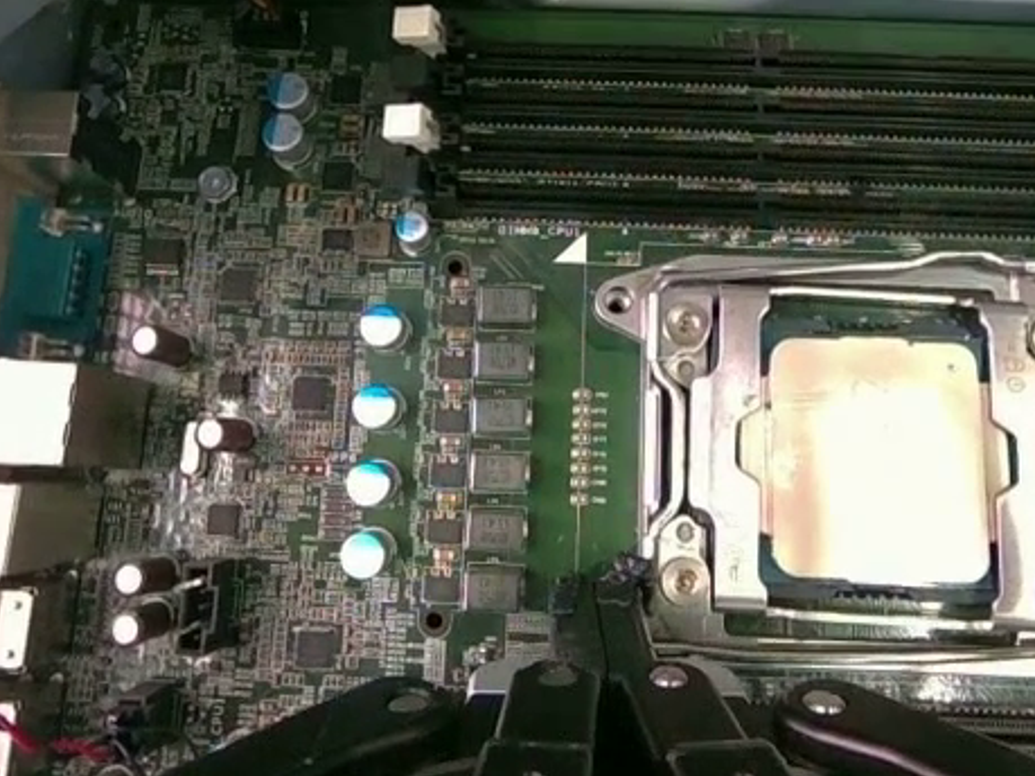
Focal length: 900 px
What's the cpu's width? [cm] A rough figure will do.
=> 4
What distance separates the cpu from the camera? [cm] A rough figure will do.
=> 16
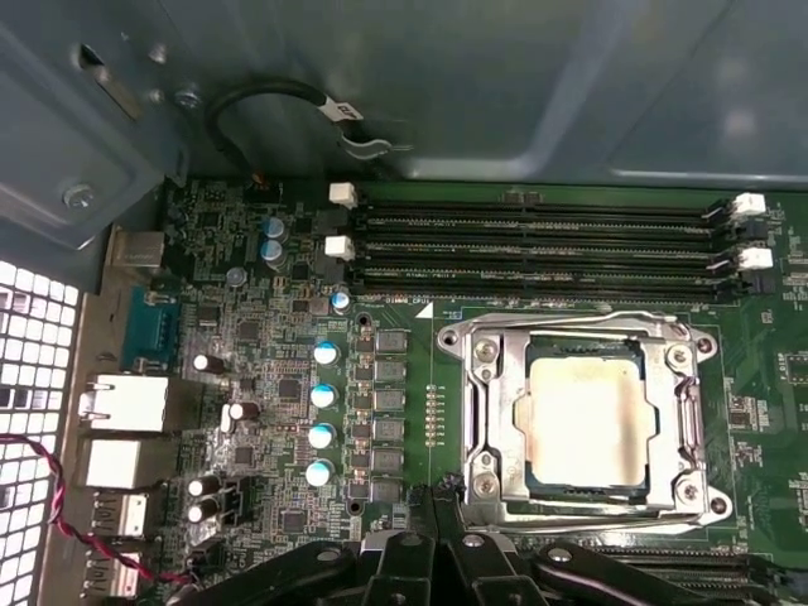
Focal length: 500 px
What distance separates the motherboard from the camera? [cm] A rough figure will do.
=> 18
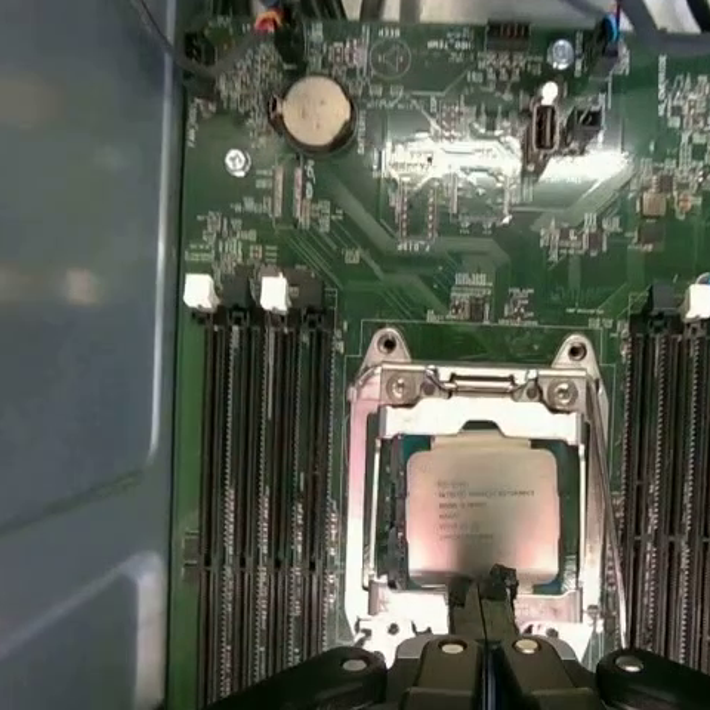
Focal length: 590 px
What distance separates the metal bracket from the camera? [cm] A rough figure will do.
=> 17
